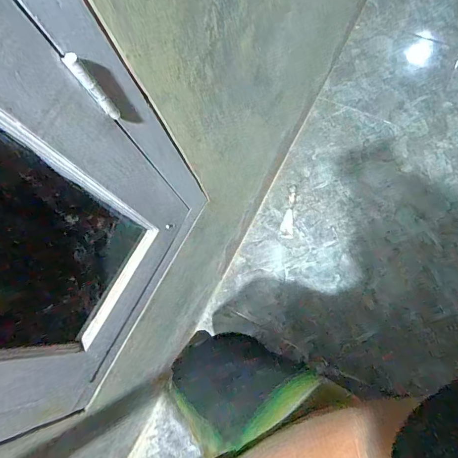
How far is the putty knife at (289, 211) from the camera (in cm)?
109.3
